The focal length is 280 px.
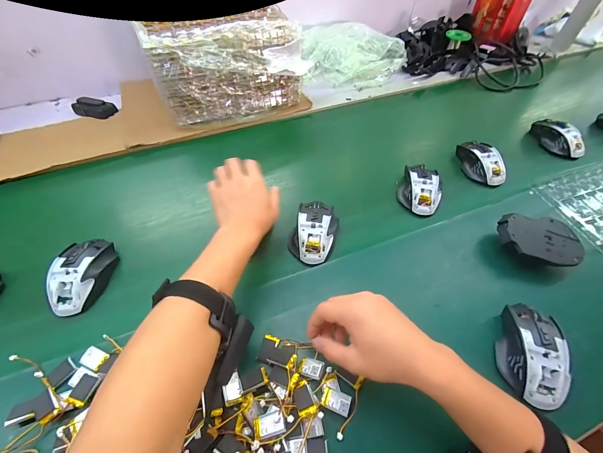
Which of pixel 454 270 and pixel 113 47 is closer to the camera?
pixel 454 270

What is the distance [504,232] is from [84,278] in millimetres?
612

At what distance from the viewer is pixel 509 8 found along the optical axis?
2.764 ft

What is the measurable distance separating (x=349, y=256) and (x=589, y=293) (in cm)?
34.9

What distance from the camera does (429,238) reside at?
463mm

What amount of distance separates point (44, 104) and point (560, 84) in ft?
5.342

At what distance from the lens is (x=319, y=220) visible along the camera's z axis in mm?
442

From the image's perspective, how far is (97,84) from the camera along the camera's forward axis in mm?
746

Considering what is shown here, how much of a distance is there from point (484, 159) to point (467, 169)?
0.108 feet

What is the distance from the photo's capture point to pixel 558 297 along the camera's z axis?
1.360 ft

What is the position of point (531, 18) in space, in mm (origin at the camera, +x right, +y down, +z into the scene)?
(837, -757, 1019)

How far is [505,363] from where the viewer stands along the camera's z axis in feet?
1.107

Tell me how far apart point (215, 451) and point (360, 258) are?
0.300 m

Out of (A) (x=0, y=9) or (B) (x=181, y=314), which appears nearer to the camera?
(B) (x=181, y=314)

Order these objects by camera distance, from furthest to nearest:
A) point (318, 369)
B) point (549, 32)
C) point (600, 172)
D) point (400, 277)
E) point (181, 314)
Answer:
point (549, 32) → point (600, 172) → point (400, 277) → point (318, 369) → point (181, 314)

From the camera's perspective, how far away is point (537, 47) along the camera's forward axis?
0.962 meters

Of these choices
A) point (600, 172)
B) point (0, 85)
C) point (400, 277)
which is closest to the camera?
point (400, 277)

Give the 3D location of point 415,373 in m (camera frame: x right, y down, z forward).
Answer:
(0.099, 0.128, 0.243)

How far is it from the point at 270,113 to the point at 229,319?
0.542 m

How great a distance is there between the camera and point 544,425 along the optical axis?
0.249 meters

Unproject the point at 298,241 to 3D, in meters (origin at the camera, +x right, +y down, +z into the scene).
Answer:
(-0.005, 0.023, 0.433)

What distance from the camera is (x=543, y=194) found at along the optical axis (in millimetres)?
517
